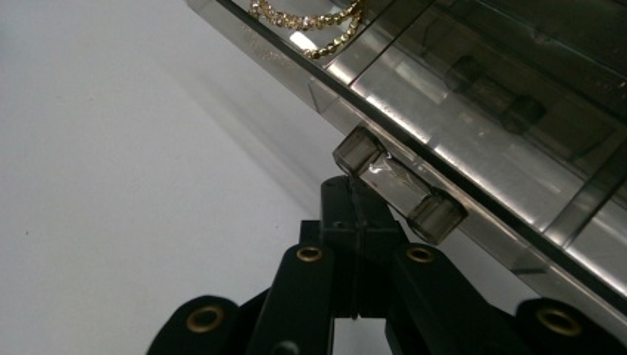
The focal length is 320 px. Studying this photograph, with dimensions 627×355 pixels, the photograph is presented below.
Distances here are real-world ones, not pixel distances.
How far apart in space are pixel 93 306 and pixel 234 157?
0.299 feet

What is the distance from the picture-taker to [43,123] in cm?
18.2

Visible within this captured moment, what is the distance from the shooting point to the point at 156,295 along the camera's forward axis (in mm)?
138

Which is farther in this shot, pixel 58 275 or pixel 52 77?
pixel 52 77

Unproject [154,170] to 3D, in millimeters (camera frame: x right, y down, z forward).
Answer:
(-78, -3, 157)

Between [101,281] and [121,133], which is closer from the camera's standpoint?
[101,281]

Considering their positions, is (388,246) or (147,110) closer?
(388,246)

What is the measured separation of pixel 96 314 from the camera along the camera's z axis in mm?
141

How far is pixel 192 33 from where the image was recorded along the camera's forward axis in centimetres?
18.0

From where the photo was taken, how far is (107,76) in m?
0.183

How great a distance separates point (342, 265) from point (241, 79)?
12.3cm

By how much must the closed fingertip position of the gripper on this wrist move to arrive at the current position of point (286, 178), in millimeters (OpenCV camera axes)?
(-21, -6, 30)

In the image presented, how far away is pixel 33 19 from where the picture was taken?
0.695 ft

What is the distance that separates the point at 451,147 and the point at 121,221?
153 millimetres

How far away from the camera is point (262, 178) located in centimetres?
14.4

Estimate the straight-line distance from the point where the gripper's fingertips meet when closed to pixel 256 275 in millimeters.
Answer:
51

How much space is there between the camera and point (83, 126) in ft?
0.575

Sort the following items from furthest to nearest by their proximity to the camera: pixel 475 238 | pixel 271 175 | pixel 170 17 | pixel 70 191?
pixel 170 17
pixel 70 191
pixel 271 175
pixel 475 238

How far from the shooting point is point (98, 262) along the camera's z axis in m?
0.149

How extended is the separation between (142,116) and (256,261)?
10.1 cm

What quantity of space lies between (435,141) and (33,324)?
196 mm

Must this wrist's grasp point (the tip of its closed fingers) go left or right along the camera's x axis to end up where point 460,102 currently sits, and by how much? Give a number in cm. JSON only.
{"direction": "right", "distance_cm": 5.3}

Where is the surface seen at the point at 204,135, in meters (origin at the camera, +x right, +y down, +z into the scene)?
(-0.053, -0.021, 0.158)

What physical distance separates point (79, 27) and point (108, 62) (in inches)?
1.66

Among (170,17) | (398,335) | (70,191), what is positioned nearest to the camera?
(398,335)

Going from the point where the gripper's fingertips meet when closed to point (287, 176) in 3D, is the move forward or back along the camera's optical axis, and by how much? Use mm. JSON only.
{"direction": "forward", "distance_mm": 30}

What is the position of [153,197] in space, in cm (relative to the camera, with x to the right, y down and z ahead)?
(-7.6, 1.0, 15.3)
